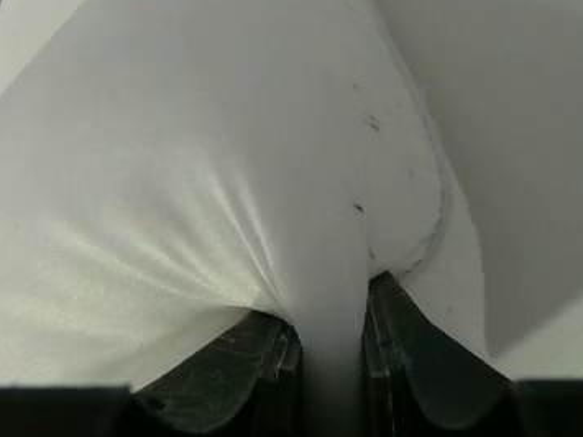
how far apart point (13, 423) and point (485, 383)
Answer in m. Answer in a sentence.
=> Point (13, 423) and point (485, 383) sit about 0.059 meters from each other.
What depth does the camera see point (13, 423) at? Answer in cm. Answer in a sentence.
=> The distance between the lens and point (13, 423) is 3.4 centimeters.
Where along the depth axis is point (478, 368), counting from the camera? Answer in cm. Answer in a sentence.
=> Point (478, 368) sits 8.4 centimeters from the camera.
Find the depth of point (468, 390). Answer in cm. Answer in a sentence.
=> Along the camera's viewing axis, point (468, 390) is 7.6 centimeters out.
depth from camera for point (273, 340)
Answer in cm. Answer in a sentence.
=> Along the camera's viewing axis, point (273, 340) is 9.8 centimeters out.
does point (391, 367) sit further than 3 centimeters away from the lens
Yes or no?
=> yes
